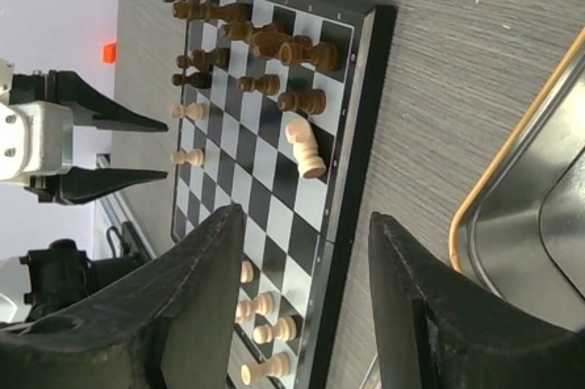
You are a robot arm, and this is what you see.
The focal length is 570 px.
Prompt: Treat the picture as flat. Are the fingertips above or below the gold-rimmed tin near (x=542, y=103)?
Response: In the picture, the fingertips are below the gold-rimmed tin near (x=542, y=103).

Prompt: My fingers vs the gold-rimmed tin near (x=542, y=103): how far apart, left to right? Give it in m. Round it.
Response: 0.07m to the right, approximately.

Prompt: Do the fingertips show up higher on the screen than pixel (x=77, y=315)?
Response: Yes.

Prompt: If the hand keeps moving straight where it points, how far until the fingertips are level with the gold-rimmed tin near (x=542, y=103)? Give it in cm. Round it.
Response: That'd be 4cm.

